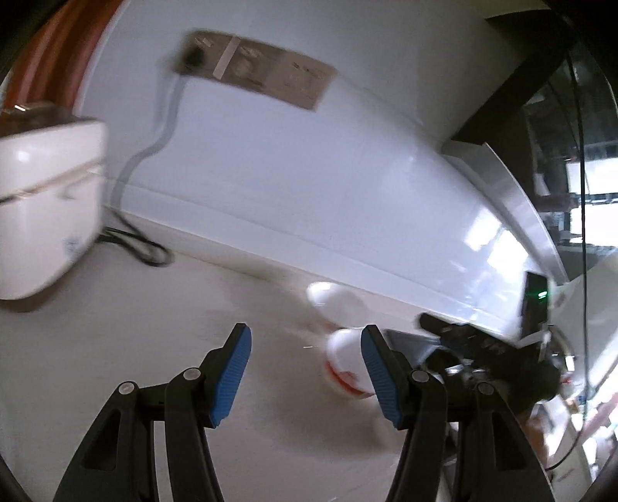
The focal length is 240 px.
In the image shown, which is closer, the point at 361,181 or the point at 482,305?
the point at 361,181

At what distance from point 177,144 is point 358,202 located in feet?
1.137

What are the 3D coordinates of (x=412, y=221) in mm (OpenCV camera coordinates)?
(221, -86, 457)

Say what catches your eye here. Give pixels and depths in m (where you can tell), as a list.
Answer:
- white bowl (334,301): 0.419 m
- wall socket strip (255,71): 0.276 m
- pale tabletop (193,309): 0.313 m
- red-trimmed bowl (345,367)
- white rice cooker (42,216)

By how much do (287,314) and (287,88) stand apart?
37.7cm

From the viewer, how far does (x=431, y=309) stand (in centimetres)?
60.0

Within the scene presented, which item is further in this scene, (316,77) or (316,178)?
(316,178)

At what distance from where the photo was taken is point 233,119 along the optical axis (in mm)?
323

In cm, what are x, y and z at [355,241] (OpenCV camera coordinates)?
(9.6, -4.3, 46.3)

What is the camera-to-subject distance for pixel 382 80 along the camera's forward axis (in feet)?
1.004

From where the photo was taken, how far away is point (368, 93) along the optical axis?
0.319 m

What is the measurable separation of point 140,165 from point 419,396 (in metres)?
0.490

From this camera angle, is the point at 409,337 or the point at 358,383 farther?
the point at 409,337

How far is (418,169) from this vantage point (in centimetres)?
40.0

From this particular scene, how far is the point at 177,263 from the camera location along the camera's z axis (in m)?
0.377

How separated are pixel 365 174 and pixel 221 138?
10.23 inches

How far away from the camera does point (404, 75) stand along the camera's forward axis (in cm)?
29.8

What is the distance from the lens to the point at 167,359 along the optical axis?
0.228m
